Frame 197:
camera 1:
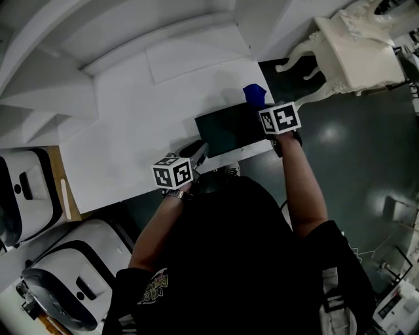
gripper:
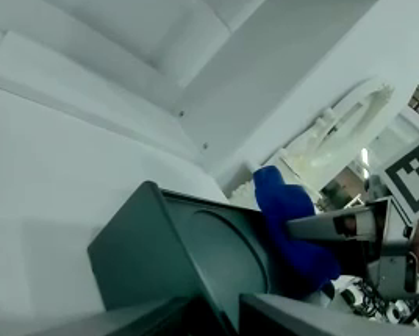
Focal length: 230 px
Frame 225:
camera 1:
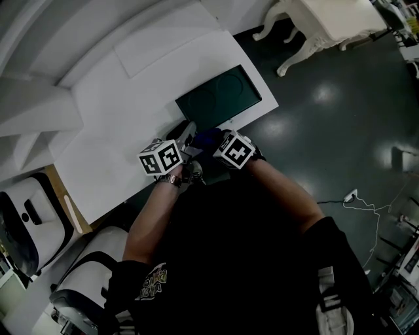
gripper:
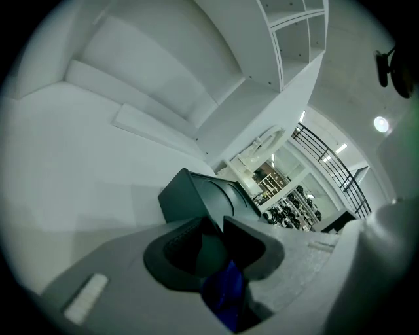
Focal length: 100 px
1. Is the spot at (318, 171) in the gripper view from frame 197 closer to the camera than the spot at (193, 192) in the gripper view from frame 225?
no
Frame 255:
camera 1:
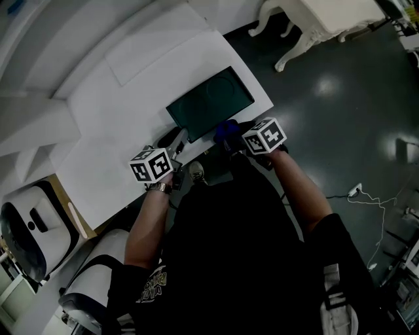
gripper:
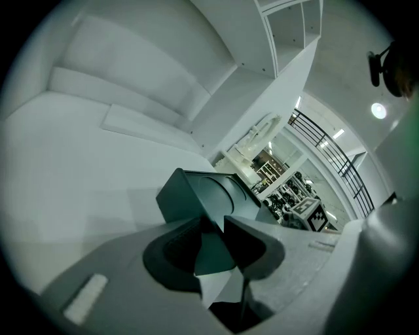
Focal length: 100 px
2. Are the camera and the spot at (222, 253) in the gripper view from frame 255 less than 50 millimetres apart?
no
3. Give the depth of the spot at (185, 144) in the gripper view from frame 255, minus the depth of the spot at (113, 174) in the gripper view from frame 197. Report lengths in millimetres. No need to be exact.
151 millimetres
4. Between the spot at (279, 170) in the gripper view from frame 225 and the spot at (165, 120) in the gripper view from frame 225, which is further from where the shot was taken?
the spot at (279, 170) in the gripper view from frame 225
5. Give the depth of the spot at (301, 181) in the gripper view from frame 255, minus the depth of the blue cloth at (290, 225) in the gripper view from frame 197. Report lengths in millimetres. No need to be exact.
2381 millimetres
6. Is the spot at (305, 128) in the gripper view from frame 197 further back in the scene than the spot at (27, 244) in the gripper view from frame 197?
yes
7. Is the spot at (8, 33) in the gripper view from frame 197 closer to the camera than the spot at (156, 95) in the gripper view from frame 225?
yes
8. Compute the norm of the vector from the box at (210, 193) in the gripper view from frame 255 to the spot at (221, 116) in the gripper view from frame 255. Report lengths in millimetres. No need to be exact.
around 420 millimetres
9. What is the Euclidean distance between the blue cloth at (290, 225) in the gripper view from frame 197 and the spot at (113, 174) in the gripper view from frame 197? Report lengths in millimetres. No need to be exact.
around 215 millimetres
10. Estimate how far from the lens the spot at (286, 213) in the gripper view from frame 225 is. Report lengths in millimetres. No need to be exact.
around 2720 millimetres
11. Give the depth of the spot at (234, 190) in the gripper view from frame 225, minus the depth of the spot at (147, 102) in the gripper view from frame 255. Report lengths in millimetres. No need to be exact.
-92 millimetres
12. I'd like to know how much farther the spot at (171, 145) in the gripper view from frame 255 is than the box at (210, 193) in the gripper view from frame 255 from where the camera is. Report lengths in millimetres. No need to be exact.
around 187 millimetres
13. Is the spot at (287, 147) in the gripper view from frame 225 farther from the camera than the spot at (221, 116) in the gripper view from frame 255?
yes
